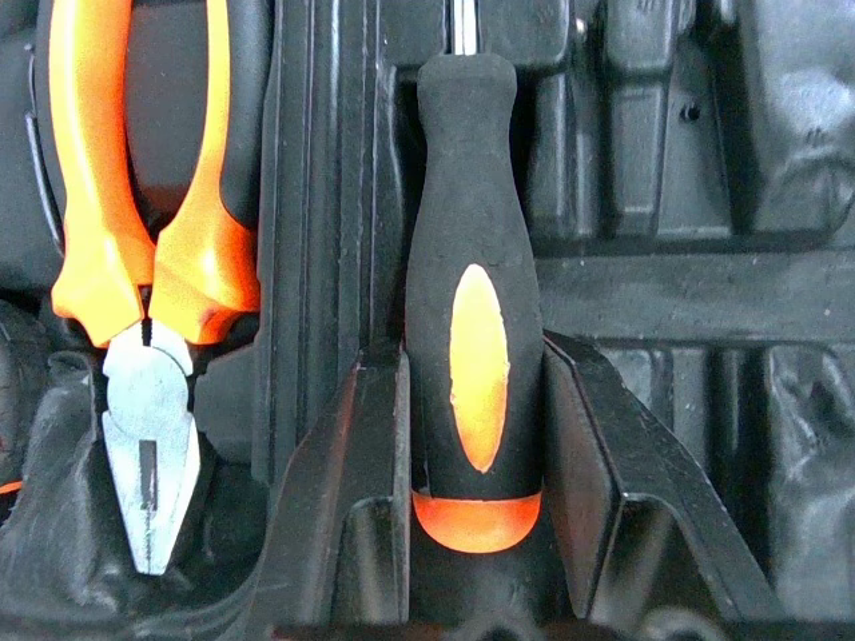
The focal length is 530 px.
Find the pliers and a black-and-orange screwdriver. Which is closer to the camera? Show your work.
Pliers: at (139, 287), depth ~ 10.5 cm
Black-and-orange screwdriver: at (476, 306), depth ~ 7.8 cm
Comparison: 7.8 < 10.5
Closer: black-and-orange screwdriver
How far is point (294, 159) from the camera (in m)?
0.097
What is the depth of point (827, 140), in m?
0.086
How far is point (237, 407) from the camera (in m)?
0.100
